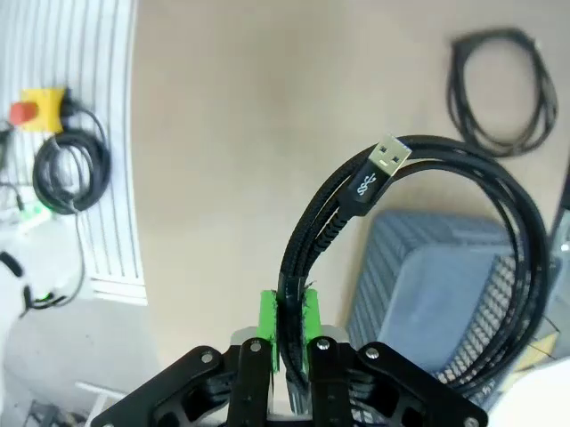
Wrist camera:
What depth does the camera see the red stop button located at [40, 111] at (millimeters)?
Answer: It's about 381 millimeters away.
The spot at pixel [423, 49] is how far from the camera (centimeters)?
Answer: 29.4 centimeters.
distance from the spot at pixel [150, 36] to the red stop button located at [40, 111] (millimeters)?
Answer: About 260 millimeters.
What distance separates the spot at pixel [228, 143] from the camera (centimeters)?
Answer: 33.3 centimeters.
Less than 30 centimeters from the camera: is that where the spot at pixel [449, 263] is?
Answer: Nope
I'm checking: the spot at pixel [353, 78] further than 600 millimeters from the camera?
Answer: Nope
